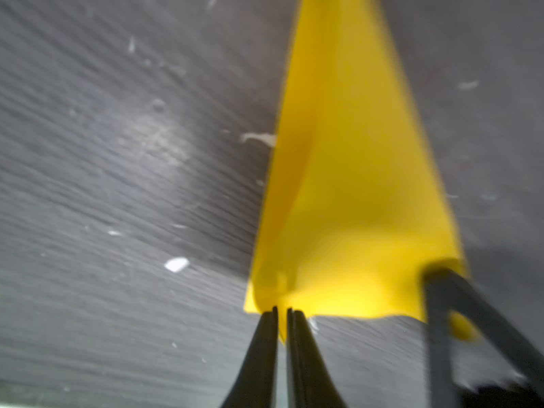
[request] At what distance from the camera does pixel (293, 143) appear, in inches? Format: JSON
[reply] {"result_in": 2.9}
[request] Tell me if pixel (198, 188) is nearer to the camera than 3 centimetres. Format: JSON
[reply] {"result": false}
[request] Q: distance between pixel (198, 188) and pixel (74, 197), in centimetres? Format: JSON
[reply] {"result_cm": 3.9}
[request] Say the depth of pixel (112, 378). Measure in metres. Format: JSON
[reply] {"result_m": 0.134}
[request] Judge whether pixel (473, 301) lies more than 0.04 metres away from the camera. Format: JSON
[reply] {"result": true}
